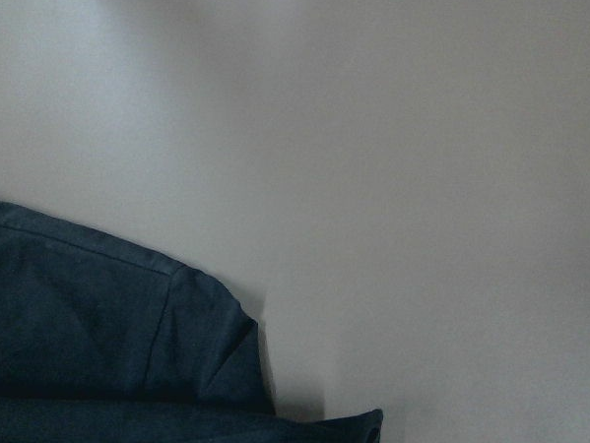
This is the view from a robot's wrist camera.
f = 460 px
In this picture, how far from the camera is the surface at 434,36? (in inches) 12.6
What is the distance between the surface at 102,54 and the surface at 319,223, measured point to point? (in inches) 7.8
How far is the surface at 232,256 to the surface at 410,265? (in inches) 4.0
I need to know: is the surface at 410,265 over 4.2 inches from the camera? yes
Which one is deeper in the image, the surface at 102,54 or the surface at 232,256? surface at 102,54
